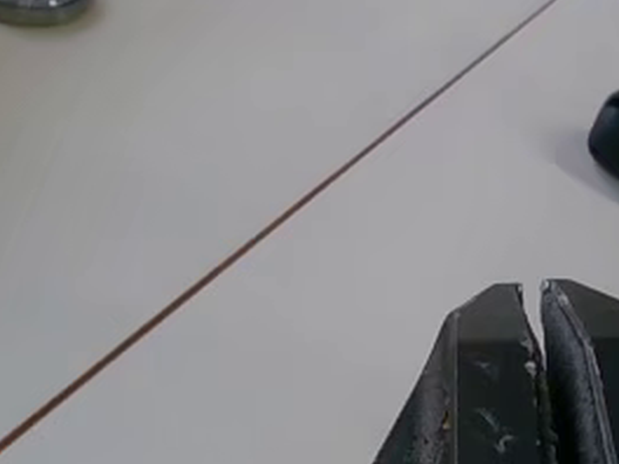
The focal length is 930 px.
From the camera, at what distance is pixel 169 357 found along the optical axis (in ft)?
0.895

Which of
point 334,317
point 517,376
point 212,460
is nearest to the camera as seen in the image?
point 517,376

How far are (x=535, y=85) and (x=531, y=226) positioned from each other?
0.093 m

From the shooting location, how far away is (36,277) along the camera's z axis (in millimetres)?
282

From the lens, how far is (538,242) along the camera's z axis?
0.339 meters

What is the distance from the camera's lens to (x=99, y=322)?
0.904ft

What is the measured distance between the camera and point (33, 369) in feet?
0.858

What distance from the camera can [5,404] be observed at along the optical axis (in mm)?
253

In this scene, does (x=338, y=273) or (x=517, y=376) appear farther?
(x=338, y=273)

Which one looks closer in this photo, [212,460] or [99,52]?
[212,460]

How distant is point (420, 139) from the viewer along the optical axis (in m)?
0.365

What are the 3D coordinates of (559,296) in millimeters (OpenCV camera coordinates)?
(24, 6, 85)

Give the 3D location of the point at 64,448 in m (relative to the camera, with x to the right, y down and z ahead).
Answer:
(-0.062, 0.056, 0.247)

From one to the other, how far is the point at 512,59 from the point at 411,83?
0.061 metres

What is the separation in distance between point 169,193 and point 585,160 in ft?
0.571

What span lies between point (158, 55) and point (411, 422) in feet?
1.012

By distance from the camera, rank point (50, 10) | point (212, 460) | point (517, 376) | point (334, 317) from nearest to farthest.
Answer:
point (517, 376) < point (212, 460) < point (334, 317) < point (50, 10)

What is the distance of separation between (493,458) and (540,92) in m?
0.362

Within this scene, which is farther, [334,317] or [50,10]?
[50,10]

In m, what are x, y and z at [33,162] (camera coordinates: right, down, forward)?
(-0.087, -0.022, 0.312)

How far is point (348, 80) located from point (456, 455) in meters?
0.324

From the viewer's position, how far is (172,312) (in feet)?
0.931

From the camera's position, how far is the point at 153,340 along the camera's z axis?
275 millimetres
